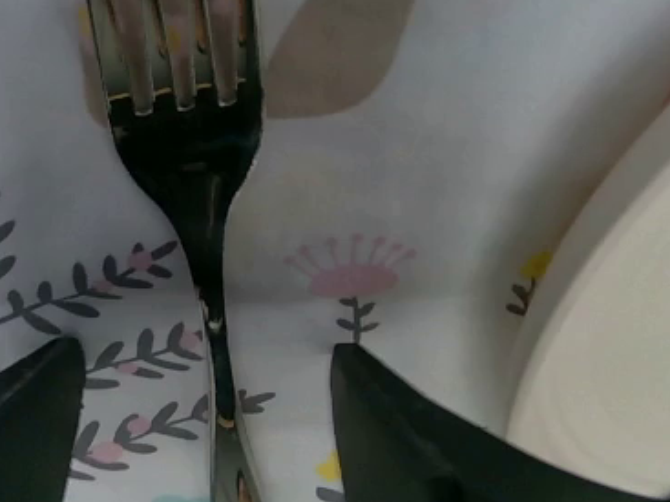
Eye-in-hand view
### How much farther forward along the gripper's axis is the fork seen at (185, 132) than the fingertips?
1.2 centimeters

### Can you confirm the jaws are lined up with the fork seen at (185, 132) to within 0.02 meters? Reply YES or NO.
NO

